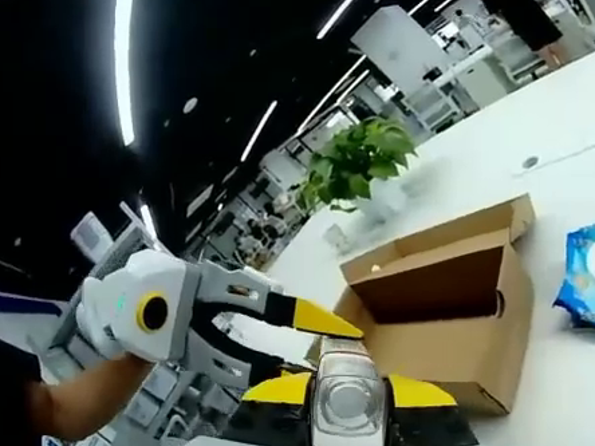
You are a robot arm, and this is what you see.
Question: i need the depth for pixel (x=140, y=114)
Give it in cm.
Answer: 264.8 centimeters

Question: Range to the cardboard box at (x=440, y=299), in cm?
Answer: 34.6 centimeters

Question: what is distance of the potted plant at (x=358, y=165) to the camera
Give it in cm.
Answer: 74.6 centimeters

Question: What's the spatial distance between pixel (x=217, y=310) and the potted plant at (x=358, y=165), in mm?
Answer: 627 millimeters

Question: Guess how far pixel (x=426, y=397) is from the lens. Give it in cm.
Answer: 7.3 centimeters

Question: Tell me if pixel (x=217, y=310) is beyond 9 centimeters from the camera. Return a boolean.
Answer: true

